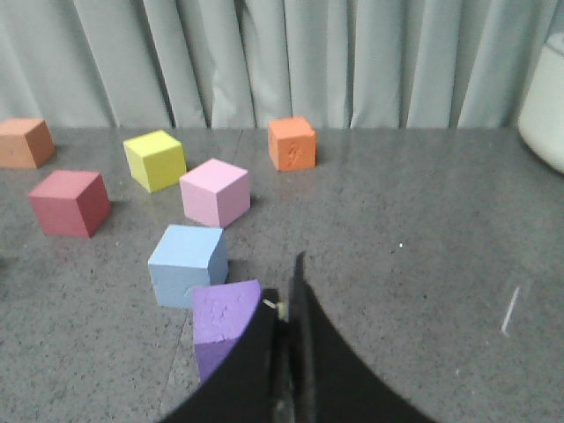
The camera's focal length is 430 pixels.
how far ahead of the gripper tips is the purple cube located at (224,307) along its axis
A: 9.6 cm
B: 45.7 cm
C: 21.0 cm
D: 4.4 cm

C

Which side would I find the purple cube located at (224,307) on relative to my fingers, left or right?
A: right
B: left

B

In which direction and by how much should the end effector translate sideways to align with the smooth blue block located at (189,259)?
A: left 9.0 cm
B: right 9.0 cm

A

How much more must the gripper move forward for its fingers to be level with the smooth blue block located at (189,259)?
A: 26.7 cm
B: 15.5 cm

A

